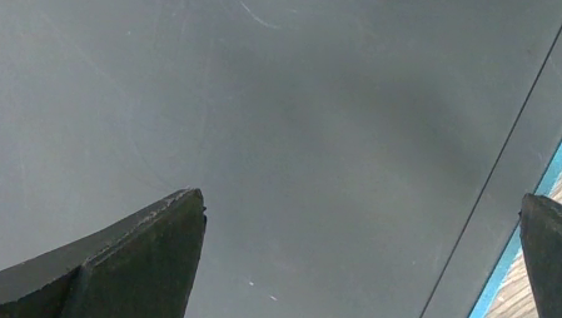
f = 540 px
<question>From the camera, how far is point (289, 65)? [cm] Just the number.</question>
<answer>19.2</answer>
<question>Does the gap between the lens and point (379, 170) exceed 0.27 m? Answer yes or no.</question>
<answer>No</answer>
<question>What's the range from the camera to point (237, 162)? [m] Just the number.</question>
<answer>0.212</answer>
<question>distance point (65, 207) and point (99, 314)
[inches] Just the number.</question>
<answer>6.4</answer>
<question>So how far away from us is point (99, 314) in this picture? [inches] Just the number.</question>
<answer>3.9</answer>
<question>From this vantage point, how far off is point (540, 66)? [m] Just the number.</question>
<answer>0.159</answer>
